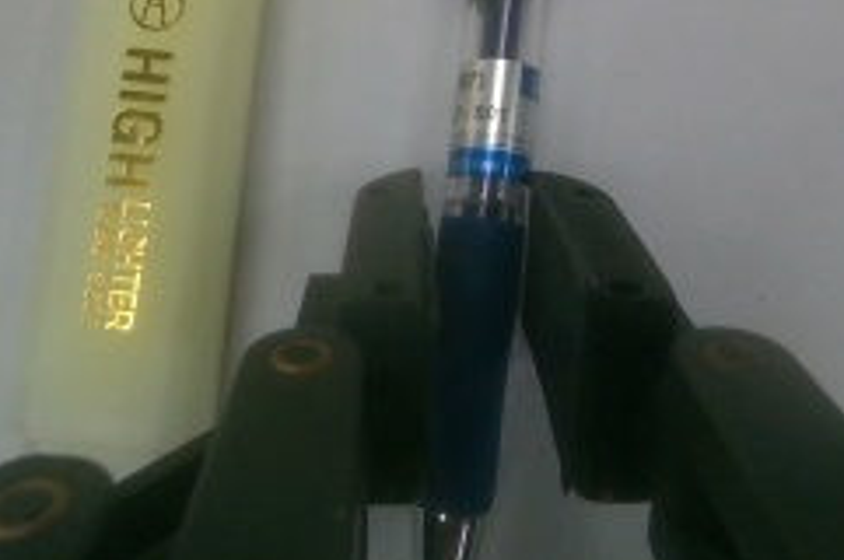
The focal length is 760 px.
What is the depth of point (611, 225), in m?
0.083
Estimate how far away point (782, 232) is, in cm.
11.3
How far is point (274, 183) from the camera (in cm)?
11.3
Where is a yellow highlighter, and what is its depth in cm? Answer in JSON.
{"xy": [148, 180], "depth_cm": 9.8}
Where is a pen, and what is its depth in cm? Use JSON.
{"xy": [478, 271], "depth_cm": 8.8}
